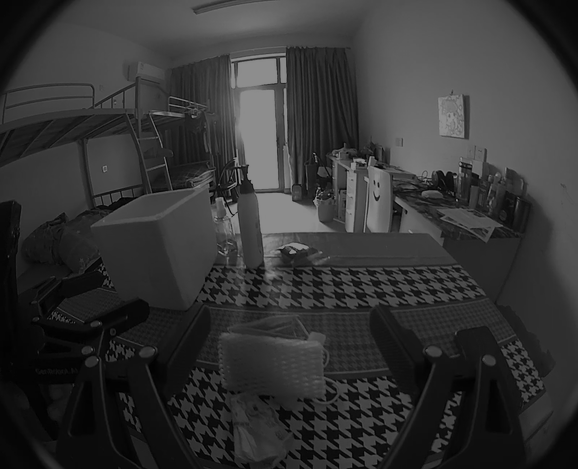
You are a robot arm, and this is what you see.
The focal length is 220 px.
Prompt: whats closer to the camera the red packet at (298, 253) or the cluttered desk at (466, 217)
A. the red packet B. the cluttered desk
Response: A.

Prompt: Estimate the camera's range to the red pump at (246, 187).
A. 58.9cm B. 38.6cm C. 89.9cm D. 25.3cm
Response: B.

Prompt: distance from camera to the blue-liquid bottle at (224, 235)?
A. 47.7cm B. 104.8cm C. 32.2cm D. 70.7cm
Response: A.

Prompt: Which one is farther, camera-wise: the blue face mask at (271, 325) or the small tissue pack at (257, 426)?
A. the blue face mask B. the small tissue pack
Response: A.

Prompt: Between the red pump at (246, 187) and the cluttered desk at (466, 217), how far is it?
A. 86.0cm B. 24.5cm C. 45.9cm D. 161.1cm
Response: A.

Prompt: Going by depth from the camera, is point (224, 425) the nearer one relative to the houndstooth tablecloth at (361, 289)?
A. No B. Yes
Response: B.

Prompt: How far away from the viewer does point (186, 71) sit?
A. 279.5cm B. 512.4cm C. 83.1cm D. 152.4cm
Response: A.

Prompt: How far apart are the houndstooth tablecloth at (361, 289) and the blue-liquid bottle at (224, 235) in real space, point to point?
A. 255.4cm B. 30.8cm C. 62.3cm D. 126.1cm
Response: B.

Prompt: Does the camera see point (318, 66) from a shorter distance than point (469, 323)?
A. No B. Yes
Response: A.

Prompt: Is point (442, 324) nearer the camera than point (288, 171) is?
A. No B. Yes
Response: B.

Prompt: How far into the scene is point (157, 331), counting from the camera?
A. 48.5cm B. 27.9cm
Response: B.

